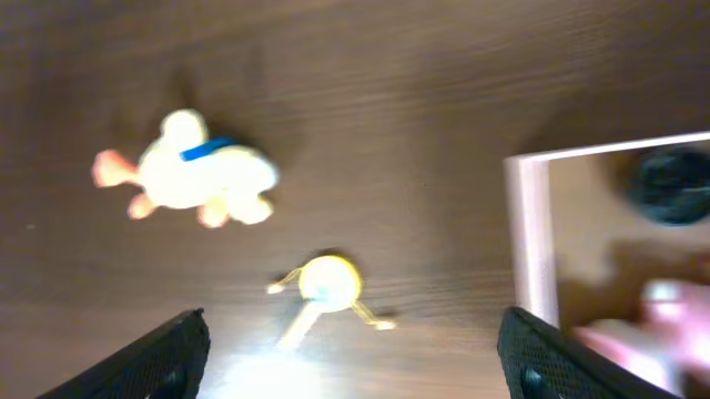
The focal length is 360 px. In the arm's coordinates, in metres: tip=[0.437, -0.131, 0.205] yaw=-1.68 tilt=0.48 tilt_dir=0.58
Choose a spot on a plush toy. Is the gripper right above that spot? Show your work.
Plush toy: pixel (201, 172)
Spot straight below the gripper: (436, 220)
Gap right in the image ≈ -0.190 m
Gap up in the image ≈ 0.037 m
Image right, in the arm's axes = (cos(yaw), sin(yaw)) = (cos(-1.68), sin(-1.68)) = (-0.109, -0.994)
Image up, in the arm's axes = (-sin(yaw), cos(yaw)) = (0.994, -0.109)
Move = gap right * image right + gap up * image up = -0.190 * (-0.109, -0.994) + 0.037 * (0.994, -0.109) = (0.057, 0.185) m
New position = tip + move = (0.437, -0.131) + (0.057, 0.185) = (0.494, 0.054) m
Length of the move = sqrt(0.057^2 + 0.185^2) = 0.194 m
Lined up (within 0.02 m)? 0.194 >= 0.02, so no
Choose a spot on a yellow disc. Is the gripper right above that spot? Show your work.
Yellow disc: pixel (328, 282)
Spot straight below the gripper: (436, 220)
Gap right in the image ≈ -0.092 m
Gap up in the image ≈ -0.059 m
Image right, in the arm's axes = (cos(yaw), sin(yaw)) = (cos(-1.68), sin(-1.68)) = (-0.109, -0.994)
Image up, in the arm's axes = (-sin(yaw), cos(yaw)) = (0.994, -0.109)
Move = gap right * image right + gap up * image up = -0.092 * (-0.109, -0.994) + (-0.059) * (0.994, -0.109) = (-0.049, 0.098) m
New position = tip + move = (0.437, -0.131) + (-0.049, 0.098) = (0.388, -0.033) m
Length of the move = sqrt((-0.049)^2 + 0.098^2) = 0.110 m
Lined up (within 0.02 m)? 0.110 >= 0.02, so no
